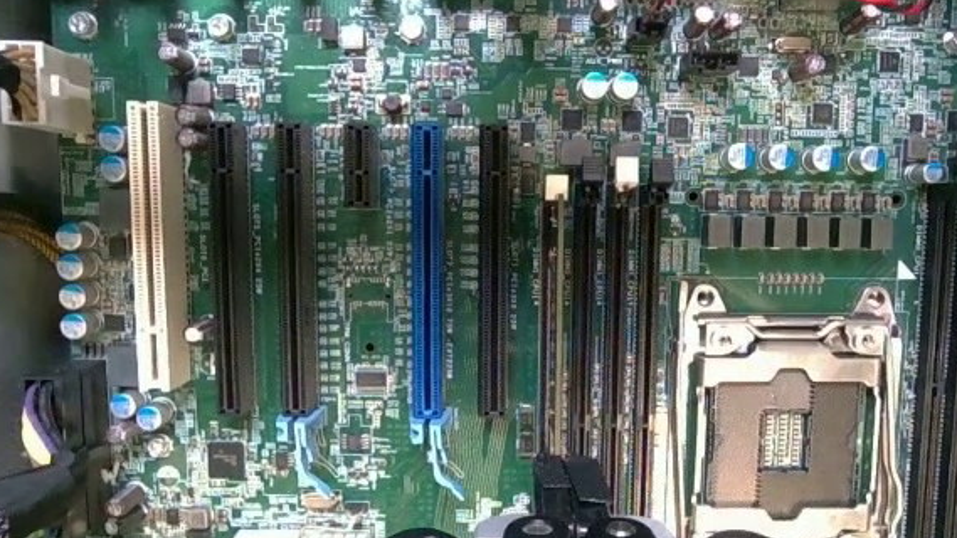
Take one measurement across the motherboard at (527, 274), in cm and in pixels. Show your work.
True size: about 27.2 cm
Edge pixels: (71, 311), (923, 243)
Size in pixels = sqrt((923 - 71)^2 + (311 - 243)^2) = 855 px
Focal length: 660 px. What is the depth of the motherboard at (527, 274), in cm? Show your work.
Distance = focal length * true size / size in pixels = 660 * 27.2 / 855 = 21.0 cm
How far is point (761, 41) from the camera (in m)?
0.21
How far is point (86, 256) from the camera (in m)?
0.20
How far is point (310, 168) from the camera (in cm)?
20.4
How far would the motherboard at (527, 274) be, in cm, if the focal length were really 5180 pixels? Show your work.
Distance = focal length * true size / size in pixels = 5180 * 27.2 / 855 = 164.8 cm
